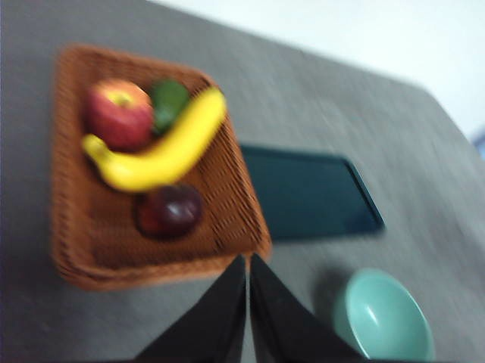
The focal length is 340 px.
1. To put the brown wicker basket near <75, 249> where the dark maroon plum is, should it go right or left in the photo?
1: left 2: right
2
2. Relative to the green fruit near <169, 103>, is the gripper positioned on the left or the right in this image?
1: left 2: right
2
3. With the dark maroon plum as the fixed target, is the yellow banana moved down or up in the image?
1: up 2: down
2
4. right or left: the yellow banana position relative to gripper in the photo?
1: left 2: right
1
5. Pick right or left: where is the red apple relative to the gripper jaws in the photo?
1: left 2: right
1
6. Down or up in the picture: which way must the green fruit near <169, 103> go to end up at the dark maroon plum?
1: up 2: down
2
